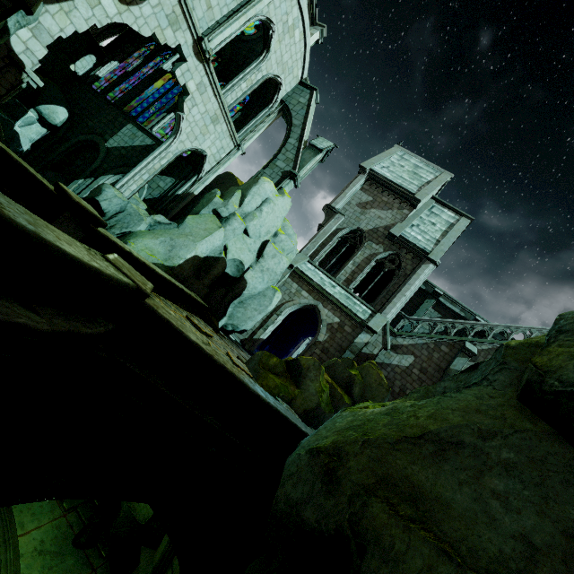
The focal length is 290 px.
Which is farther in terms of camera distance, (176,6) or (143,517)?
(176,6)

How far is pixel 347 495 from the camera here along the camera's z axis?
3410mm

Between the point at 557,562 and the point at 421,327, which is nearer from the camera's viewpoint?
the point at 557,562

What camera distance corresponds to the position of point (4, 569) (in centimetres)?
774

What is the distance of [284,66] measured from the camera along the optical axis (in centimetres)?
1762

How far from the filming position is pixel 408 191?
21078 mm

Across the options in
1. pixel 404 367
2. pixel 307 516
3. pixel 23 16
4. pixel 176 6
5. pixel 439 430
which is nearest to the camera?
pixel 307 516

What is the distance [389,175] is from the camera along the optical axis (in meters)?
22.1

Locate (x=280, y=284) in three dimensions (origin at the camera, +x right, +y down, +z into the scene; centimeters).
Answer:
(-46, -15, 1972)

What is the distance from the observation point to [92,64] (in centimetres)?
2330

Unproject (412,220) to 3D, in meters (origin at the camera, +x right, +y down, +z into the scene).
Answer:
(9.28, -4.95, 21.28)

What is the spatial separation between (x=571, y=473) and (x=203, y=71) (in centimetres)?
1785

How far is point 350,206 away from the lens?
2189 centimetres

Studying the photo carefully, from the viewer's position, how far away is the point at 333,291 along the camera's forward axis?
19062mm

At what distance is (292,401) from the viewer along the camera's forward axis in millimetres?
11227

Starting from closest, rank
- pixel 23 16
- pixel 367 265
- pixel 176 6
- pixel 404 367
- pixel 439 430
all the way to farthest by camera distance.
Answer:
pixel 439 430
pixel 23 16
pixel 176 6
pixel 404 367
pixel 367 265

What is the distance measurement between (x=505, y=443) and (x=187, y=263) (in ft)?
40.3

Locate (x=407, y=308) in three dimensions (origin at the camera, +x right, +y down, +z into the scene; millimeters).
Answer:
(9207, 1609, 21906)

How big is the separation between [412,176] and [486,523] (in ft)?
79.5

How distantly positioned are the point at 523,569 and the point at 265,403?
4164mm

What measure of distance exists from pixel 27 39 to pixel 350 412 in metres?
14.4

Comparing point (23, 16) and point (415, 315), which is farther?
point (415, 315)

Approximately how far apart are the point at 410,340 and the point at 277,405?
590 inches
